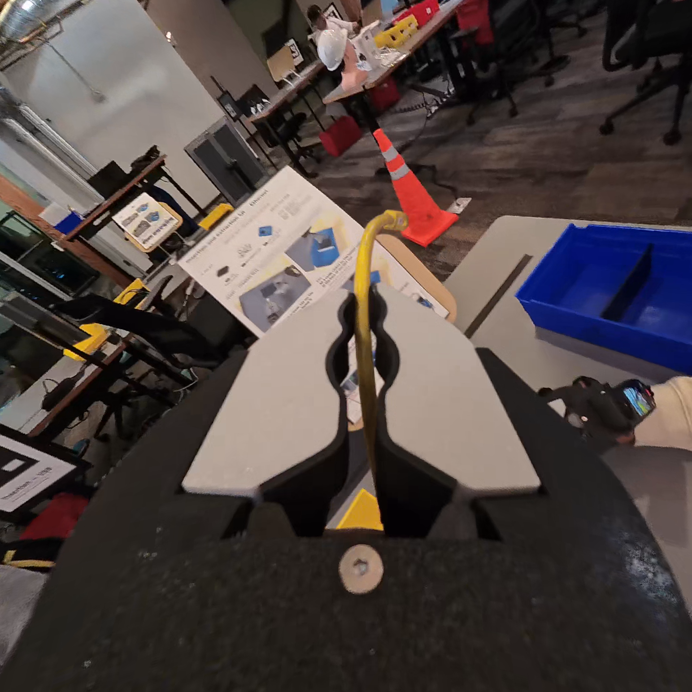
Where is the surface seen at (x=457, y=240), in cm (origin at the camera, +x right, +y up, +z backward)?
(68.5, 65.8, -212.1)

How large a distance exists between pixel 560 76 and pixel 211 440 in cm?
370.9

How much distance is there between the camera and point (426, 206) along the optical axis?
215.1cm

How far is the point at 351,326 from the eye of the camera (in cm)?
12.1

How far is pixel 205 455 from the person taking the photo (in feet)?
0.236

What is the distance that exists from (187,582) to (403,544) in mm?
29

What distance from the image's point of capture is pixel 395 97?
4344 millimetres

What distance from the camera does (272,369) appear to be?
9.0 centimetres

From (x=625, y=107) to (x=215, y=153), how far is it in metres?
2.142

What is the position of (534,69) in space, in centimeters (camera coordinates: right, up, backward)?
(164.4, 242.0, -285.7)

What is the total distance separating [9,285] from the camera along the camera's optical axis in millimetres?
4900

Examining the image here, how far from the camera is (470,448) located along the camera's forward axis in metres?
0.070

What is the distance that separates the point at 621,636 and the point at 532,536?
0.047 ft

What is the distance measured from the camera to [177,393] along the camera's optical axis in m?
2.866

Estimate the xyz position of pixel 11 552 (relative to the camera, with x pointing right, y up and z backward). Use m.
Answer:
(-0.862, -0.526, -1.043)

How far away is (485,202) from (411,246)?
0.538 m

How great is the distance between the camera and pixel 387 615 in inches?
1.87

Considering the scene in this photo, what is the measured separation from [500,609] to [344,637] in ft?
0.064
